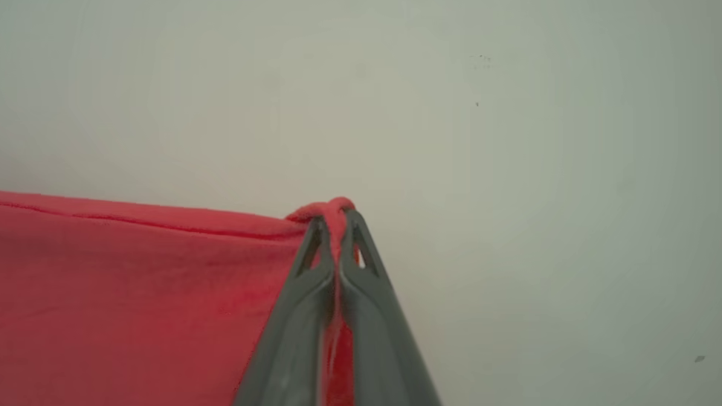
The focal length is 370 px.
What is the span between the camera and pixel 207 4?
0.240m

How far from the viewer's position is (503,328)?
24.7 cm

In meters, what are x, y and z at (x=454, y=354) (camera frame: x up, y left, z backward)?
(-0.105, -0.065, -0.250)

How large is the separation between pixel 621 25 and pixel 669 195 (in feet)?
0.346

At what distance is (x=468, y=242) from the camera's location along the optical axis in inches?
9.55

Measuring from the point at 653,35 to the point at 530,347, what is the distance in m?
0.207

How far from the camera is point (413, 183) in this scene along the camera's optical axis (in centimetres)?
24.0

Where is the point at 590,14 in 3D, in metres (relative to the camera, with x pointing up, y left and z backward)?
(0.111, -0.135, -0.216)

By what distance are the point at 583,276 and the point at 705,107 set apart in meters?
0.122

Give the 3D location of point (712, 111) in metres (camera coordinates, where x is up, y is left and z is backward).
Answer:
(0.054, -0.206, -0.212)

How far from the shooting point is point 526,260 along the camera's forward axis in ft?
0.789

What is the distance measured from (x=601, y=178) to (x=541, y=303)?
8.8cm

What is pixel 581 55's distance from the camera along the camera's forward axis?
219 millimetres

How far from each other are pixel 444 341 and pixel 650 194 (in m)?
0.159

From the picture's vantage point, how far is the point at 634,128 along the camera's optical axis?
220 mm

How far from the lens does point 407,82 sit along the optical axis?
0.765 ft

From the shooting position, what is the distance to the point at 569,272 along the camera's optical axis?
0.783 feet
